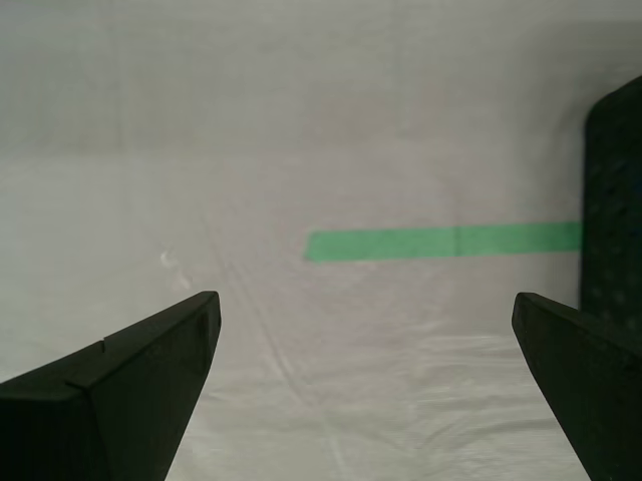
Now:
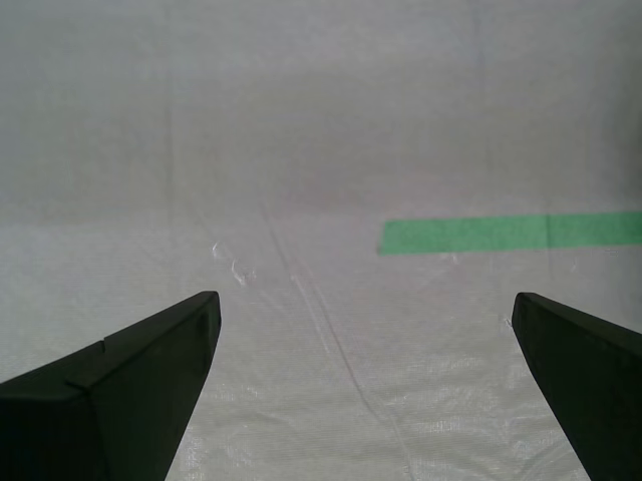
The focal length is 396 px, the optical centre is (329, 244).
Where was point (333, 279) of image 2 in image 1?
[264, 282]
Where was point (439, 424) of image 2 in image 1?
[355, 405]
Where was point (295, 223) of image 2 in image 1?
[231, 234]
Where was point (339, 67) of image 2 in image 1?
[270, 92]
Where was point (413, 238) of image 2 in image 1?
[335, 248]
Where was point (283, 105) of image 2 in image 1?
[220, 128]
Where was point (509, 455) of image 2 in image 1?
[414, 431]
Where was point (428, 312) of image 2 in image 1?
[347, 311]
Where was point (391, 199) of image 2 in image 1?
[316, 213]
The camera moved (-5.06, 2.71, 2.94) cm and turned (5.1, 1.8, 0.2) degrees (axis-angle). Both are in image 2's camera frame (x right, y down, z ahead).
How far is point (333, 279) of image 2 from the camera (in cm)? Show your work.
Match in image 1: (264, 282)
Lens distortion: small
Corrected for the turn = (264, 282) rotated by (-5.1, -1.8, -0.2) degrees = (250, 319)
Disparity in x = 250 - 333 = -83 px
Pixels from centre = 250 - 329 = -79 px
Depth = (focal length * move right - pixels from centre * move ahead) / disparity = (396 * (-5.06) - (-79) * 2.94) / (-83) = (-2003.76 - (-232.26)) / (-83) = -1771.5 / (-83) = 21.3 cm
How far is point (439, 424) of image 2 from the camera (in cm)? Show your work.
Match in image 1: (355, 405)
Lens distortion: small
Corrected for the turn = (355, 405) rotated by (-5.1, -1.8, -0.2) degrees = (344, 447)
Disparity in x = 344 - 439 = -95 px
Pixels from centre = 344 - 329 = 15 px
Depth = (focal length * move right - pixels from centre * move ahead) / disparity = (396 * (-5.06) - 15 * 2.94) / (-95) = (-2003.76 - 44.1) / (-95) = -2047.86 / (-95) = 21.6 cm
